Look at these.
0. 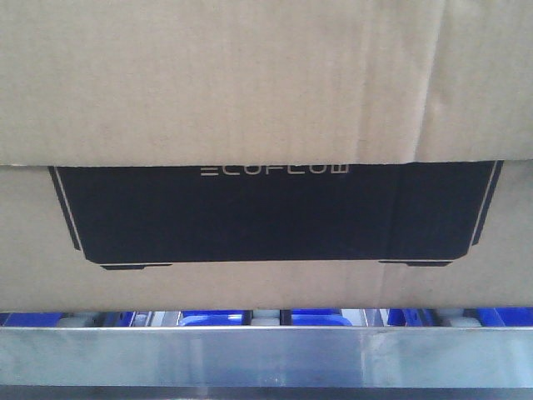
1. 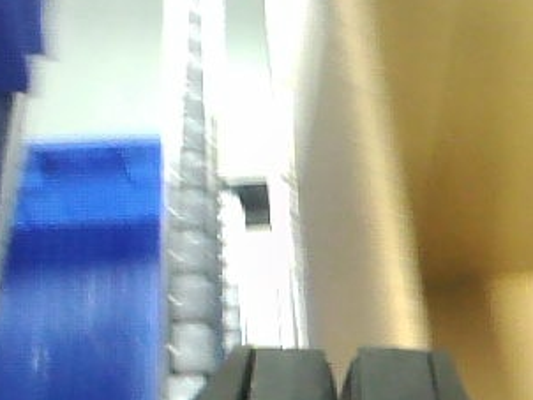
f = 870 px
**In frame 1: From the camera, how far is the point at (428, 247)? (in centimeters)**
45.6

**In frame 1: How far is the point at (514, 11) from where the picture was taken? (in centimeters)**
34.0

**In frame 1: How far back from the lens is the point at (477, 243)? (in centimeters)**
45.7

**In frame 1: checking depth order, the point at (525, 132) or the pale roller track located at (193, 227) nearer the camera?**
point at (525, 132)

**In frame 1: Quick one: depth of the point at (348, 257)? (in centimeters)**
26.8

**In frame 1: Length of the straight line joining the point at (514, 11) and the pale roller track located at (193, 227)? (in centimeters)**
28.2

